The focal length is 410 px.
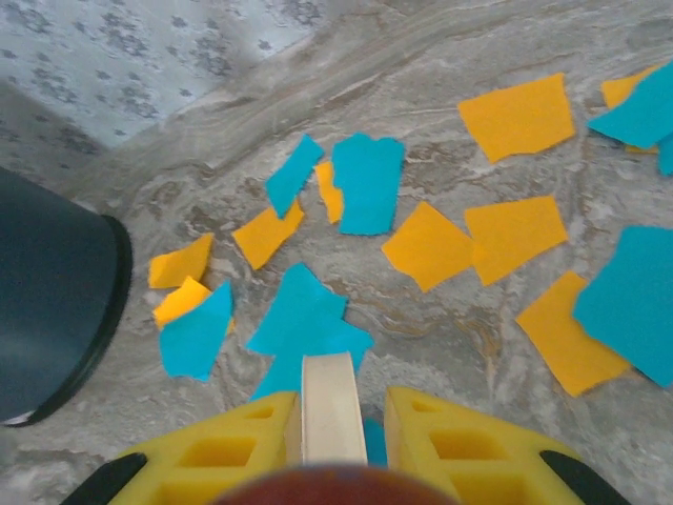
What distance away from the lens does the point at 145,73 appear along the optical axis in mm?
458

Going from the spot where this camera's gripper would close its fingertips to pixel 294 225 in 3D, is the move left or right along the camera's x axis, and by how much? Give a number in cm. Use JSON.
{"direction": "left", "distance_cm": 3.5}

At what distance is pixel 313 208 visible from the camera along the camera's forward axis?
1.072ft

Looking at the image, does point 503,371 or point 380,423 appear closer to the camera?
point 503,371

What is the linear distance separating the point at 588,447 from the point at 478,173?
0.165m

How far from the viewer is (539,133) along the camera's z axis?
257mm

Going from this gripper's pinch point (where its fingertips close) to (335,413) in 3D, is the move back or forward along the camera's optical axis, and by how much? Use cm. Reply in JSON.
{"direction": "forward", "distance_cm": 5.7}

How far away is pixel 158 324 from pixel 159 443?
317mm

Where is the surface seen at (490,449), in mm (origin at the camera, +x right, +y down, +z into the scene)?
(26, 33, 69)

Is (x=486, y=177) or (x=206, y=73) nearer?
(x=486, y=177)

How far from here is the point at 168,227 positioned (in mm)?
413

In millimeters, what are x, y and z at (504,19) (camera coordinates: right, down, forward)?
(127, -179, 311)

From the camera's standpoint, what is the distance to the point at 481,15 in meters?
0.324

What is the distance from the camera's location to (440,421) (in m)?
0.073

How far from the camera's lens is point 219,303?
0.331 meters

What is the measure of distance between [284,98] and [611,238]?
0.311m

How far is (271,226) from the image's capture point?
0.341 meters

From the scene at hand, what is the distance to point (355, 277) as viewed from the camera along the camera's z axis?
0.926ft

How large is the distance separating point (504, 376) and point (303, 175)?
22.0cm

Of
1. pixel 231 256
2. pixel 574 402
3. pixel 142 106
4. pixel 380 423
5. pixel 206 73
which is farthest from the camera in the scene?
pixel 142 106

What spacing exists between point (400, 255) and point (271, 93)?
24.8 centimetres

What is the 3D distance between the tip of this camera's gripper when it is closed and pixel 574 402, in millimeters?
155

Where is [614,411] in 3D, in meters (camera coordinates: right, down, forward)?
(0.126, 0.072, 0.185)

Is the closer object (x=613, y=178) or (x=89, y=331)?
(x=613, y=178)

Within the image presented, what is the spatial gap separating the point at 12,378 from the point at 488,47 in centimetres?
46.5

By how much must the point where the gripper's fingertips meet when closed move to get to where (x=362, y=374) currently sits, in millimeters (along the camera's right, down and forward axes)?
(14, 39, 158)

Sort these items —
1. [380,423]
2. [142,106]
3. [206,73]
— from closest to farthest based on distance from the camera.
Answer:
[380,423] → [206,73] → [142,106]
